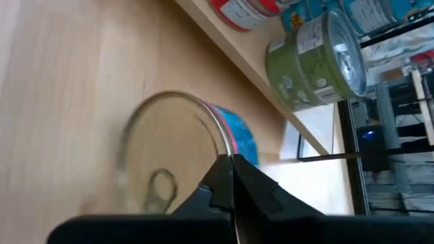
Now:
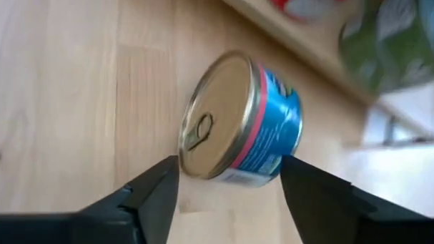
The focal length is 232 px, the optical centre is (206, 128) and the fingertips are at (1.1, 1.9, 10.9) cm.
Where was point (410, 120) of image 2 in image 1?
[311, 137]
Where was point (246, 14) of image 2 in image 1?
[187, 8]
